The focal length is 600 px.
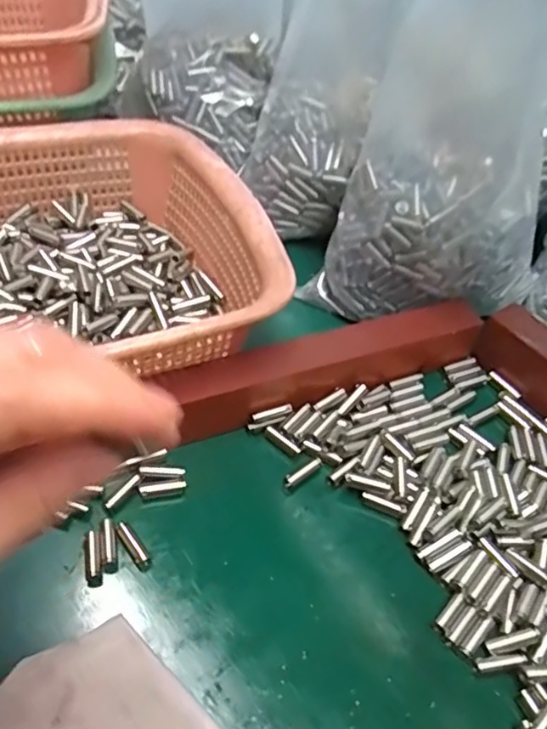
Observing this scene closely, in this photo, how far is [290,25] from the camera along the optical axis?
1.513 ft

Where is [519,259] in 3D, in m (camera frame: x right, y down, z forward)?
(0.158, -0.065, 0.410)

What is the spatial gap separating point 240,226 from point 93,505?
192mm

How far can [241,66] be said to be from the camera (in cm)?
49.4

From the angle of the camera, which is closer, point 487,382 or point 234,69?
point 487,382

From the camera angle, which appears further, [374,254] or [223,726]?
[374,254]

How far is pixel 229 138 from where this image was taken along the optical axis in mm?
501

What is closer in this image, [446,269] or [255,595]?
[255,595]

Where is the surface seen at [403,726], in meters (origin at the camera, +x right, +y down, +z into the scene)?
(0.058, 0.161, 0.249)

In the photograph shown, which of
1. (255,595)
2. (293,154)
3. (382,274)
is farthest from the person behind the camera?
(293,154)

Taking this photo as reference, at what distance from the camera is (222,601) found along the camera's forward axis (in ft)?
0.923

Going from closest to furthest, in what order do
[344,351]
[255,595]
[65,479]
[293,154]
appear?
[65,479]
[255,595]
[344,351]
[293,154]

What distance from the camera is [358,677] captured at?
262 mm

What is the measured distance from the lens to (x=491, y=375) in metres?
0.405

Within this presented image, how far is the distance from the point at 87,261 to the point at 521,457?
294 millimetres

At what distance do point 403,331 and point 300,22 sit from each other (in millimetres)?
231

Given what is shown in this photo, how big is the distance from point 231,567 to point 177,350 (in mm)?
119

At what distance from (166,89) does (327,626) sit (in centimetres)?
40.6

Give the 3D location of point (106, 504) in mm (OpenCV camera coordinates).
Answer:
(-88, 74, 306)

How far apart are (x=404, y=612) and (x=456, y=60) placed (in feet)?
0.968

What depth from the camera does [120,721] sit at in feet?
0.768

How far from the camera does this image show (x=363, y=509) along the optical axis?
1.080 feet

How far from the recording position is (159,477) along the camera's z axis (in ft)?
1.054
